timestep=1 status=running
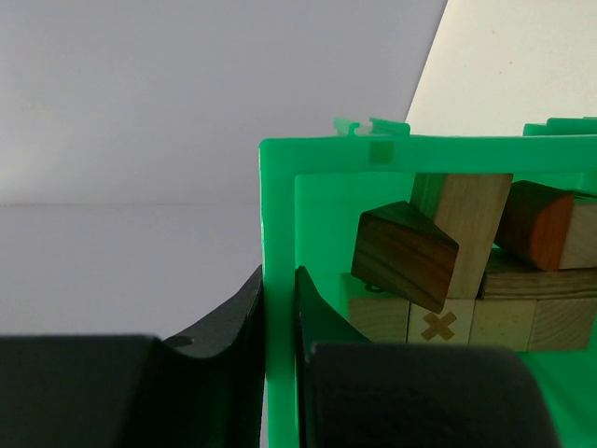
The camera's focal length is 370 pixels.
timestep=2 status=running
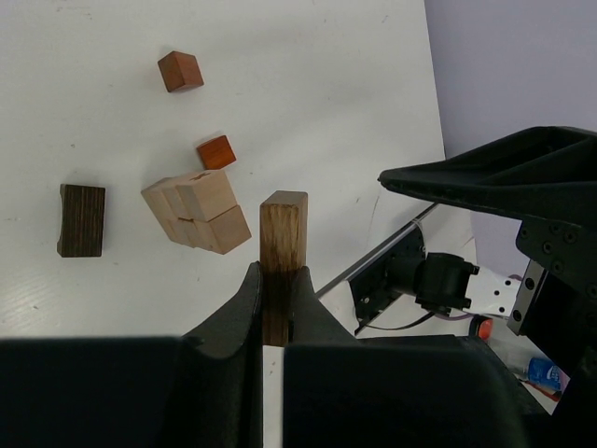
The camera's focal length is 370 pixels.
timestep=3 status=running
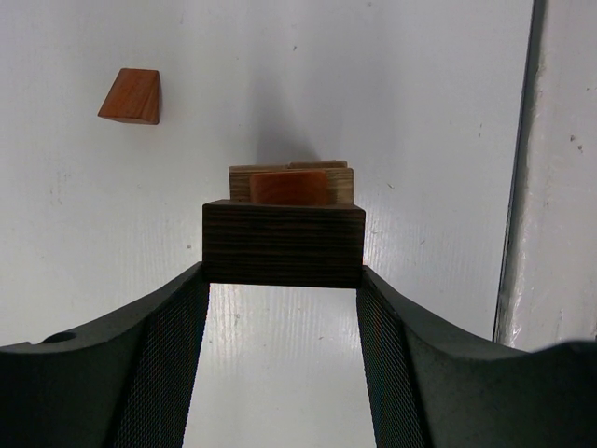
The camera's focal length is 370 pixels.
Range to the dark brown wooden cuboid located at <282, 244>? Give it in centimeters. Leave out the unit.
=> 13.5
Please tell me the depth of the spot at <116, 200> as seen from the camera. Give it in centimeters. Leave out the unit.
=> 30.1
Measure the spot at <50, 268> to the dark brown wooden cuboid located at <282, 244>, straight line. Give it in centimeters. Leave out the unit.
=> 26.9
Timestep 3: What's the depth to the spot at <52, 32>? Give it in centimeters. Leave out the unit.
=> 27.8
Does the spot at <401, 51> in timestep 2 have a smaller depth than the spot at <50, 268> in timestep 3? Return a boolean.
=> false
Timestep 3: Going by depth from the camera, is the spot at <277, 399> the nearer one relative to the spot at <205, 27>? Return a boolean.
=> false
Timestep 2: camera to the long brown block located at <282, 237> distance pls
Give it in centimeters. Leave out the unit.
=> 13.5
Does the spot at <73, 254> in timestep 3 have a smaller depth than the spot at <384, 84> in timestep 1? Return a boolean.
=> true
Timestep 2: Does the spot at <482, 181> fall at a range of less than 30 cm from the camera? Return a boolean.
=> true
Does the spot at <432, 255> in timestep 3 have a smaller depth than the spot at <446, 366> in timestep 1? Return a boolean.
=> false
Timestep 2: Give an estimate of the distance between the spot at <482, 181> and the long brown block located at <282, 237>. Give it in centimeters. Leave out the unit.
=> 7.7
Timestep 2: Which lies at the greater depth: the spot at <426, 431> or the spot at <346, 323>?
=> spot at <346, 323>
